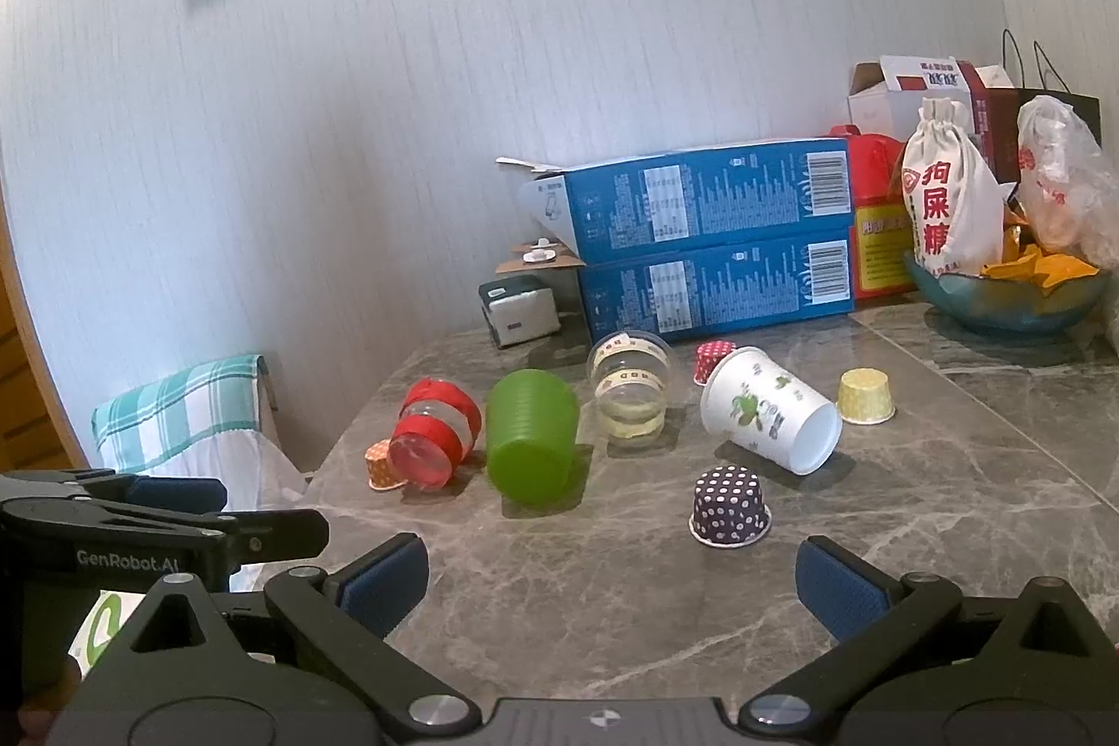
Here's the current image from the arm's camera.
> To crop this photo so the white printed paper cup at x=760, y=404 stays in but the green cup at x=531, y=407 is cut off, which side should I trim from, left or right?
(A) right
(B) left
(B) left
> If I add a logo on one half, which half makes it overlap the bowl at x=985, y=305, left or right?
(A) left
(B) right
(B) right
